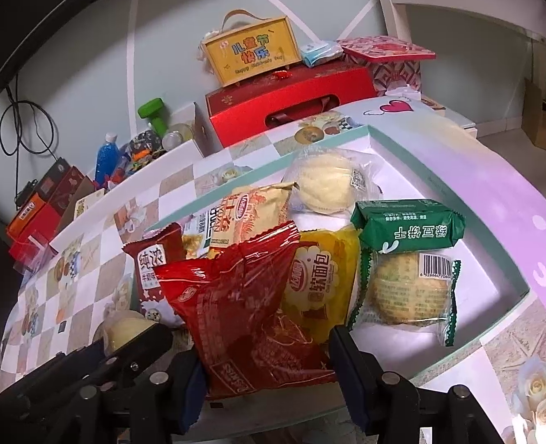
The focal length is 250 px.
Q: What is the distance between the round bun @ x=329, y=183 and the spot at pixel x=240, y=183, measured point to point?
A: about 0.109 m
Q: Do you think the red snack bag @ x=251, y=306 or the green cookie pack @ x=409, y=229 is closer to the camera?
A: the red snack bag
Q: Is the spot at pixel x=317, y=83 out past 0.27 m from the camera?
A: yes
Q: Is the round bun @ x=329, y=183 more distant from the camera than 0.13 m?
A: yes
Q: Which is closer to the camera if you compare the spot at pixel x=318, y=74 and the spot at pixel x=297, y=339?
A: the spot at pixel x=297, y=339
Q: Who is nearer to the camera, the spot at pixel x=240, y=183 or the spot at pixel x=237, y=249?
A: the spot at pixel x=237, y=249
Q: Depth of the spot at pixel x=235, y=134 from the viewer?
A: about 0.446 m
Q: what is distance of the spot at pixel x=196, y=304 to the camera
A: about 0.090 m
